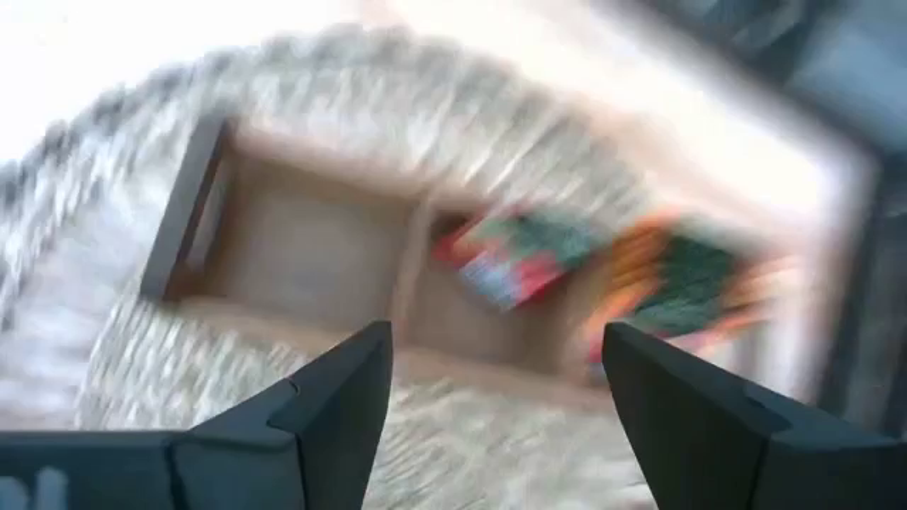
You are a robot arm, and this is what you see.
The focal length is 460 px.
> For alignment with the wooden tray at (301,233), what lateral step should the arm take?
About 0.083 m to the left.
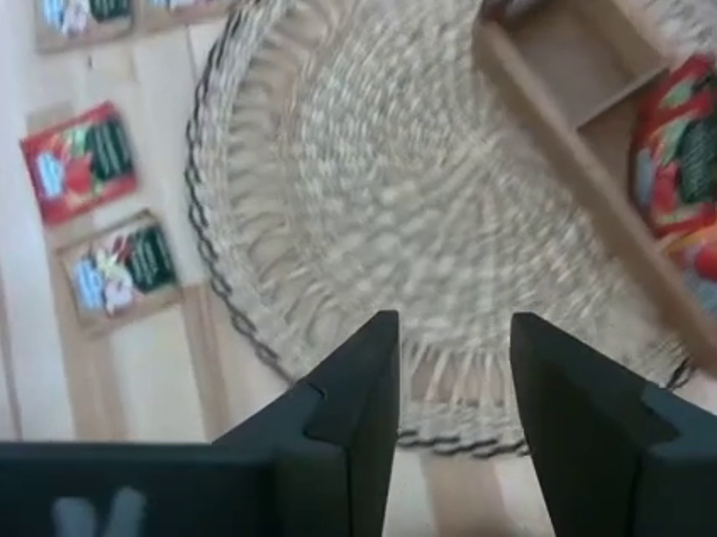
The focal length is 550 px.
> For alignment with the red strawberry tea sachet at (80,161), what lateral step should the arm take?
About 0.236 m to the left.
